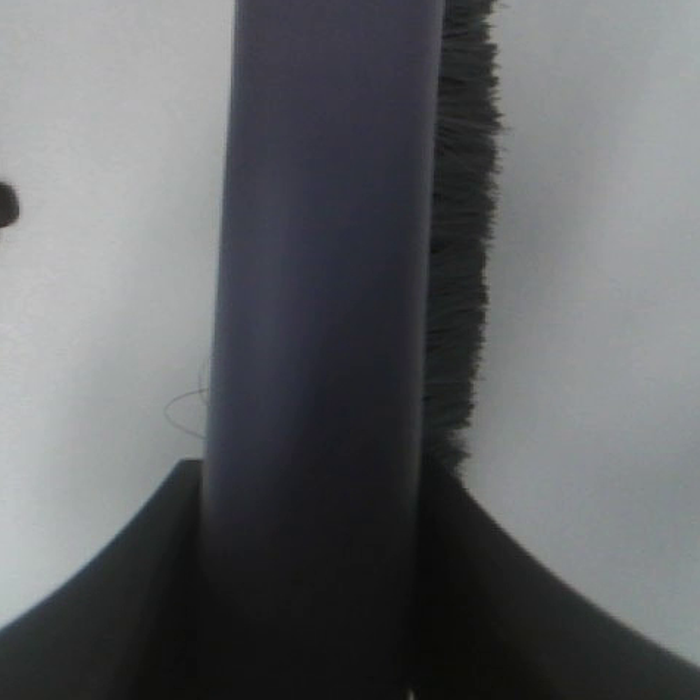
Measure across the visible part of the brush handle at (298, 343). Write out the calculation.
Physical span ≈ 2.6 cm
Opposite edges: (215, 339), (422, 351)
Span in the image = √((422 − 215)² + (351 − 339)²) = 207 px
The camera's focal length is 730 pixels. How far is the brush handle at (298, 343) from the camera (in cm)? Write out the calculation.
Depth = focal length × physical span ÷ span in the image = 730 × 2.6 ÷ 207 = 9.2 cm
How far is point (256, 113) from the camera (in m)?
0.088
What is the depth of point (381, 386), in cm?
8.7
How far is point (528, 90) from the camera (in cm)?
17.3
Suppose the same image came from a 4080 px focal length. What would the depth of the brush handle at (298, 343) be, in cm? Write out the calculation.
Depth = focal length × physical span ÷ span in the image = 4080 × 2.6 ÷ 207 = 51.2 cm
